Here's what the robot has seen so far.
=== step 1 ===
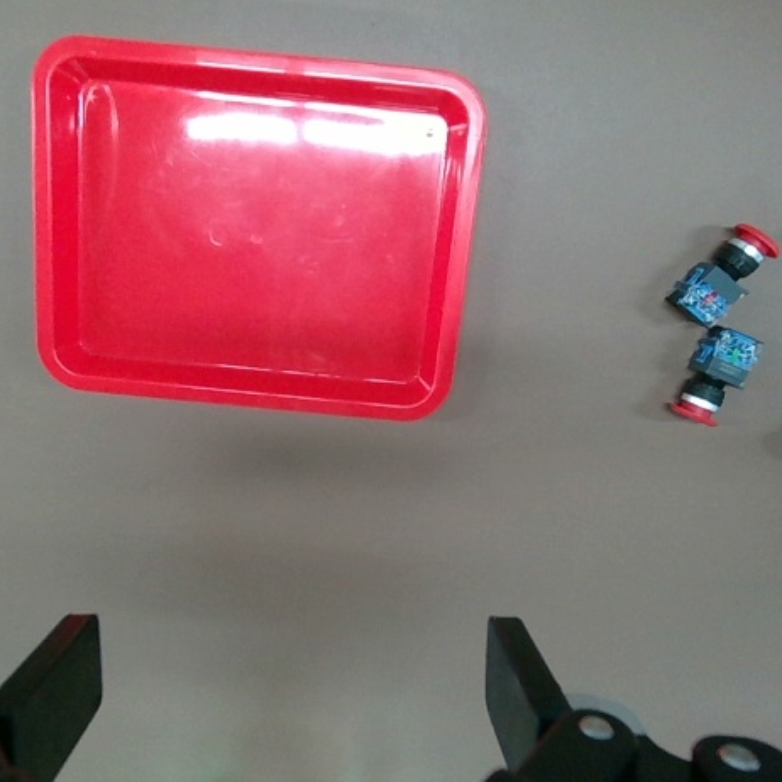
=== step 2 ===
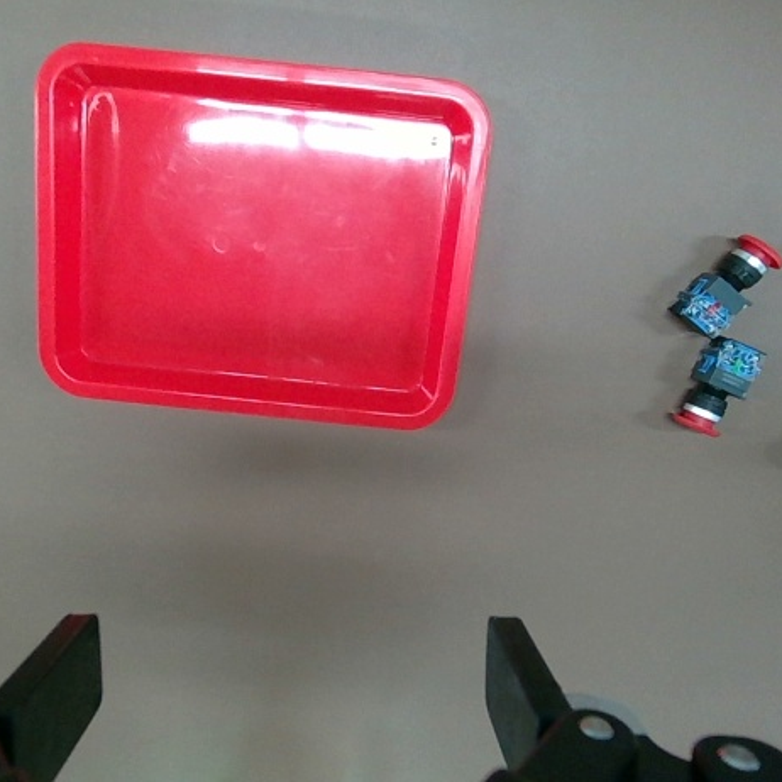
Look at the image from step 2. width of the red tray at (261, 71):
33.2 cm
